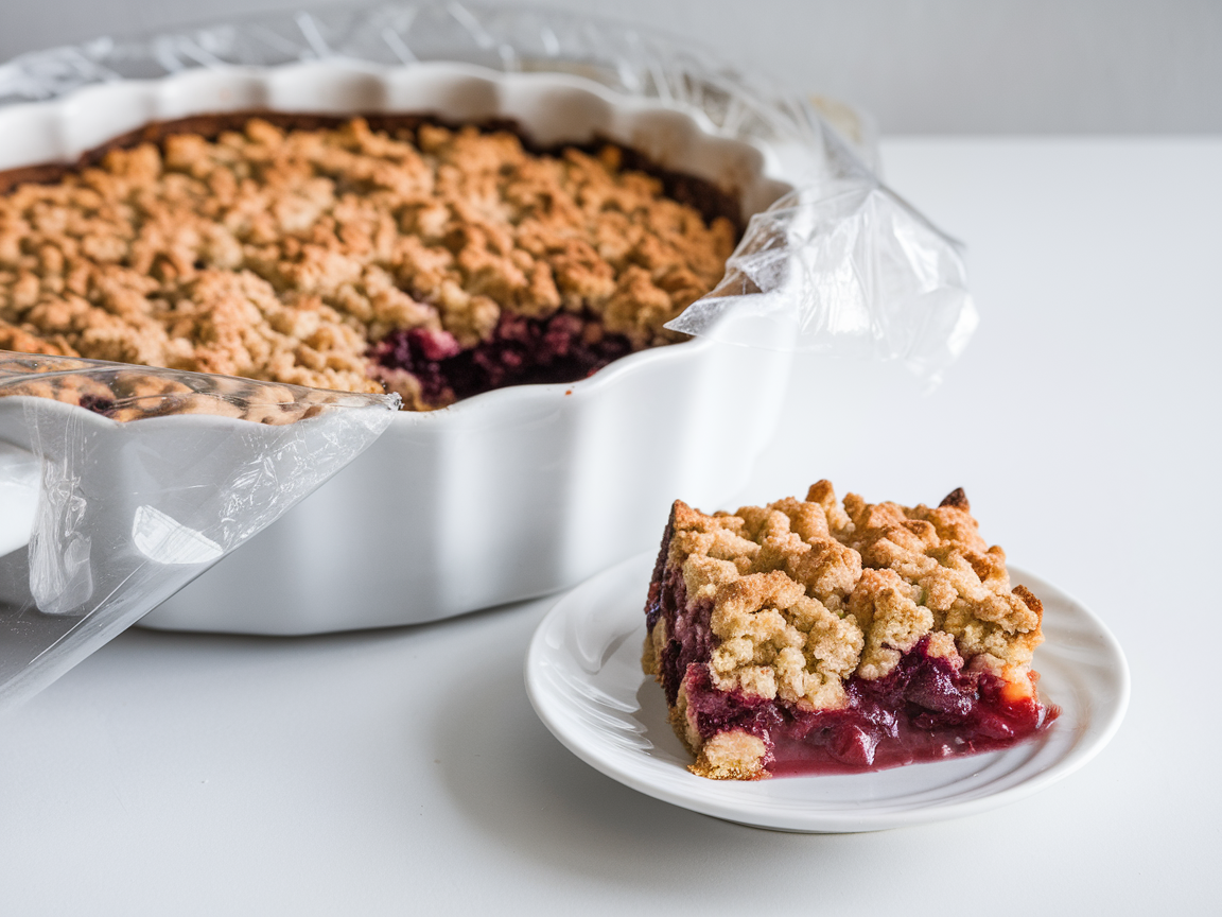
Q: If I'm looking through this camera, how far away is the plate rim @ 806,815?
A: 48.5 centimeters, roughly.
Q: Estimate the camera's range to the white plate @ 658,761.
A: Looks like 51.9 centimeters.
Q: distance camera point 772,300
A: Roughly 61.1 centimeters from the viewpoint.
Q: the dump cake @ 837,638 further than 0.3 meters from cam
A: Yep.
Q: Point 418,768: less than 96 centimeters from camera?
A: Yep.
